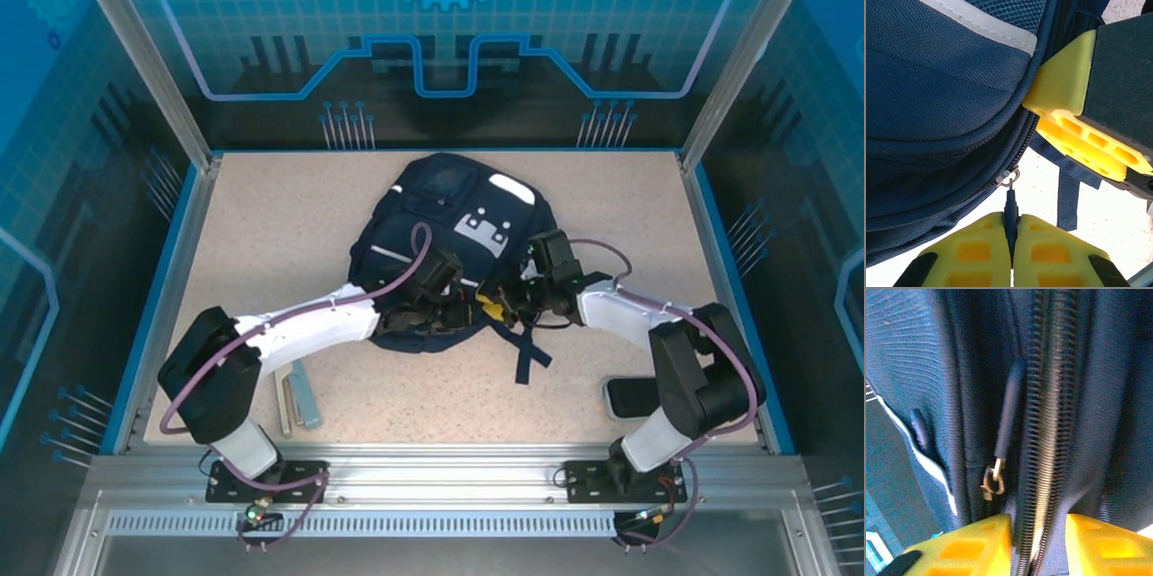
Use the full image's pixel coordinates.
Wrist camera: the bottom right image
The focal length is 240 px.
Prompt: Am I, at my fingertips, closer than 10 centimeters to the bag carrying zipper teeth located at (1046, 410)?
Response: yes

